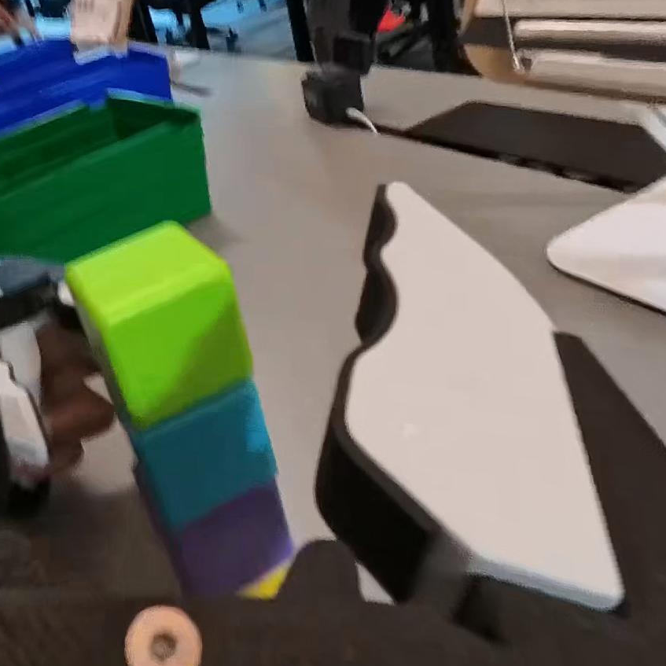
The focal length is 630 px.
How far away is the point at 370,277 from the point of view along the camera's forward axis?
10.7cm

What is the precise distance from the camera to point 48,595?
0.293 meters

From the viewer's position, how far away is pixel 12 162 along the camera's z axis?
2.001ft

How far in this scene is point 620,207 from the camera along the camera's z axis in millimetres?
497

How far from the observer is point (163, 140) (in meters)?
0.513

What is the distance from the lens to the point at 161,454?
0.633ft

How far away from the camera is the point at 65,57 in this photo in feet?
3.932

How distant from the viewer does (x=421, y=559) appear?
76 mm

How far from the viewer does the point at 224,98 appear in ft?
3.023
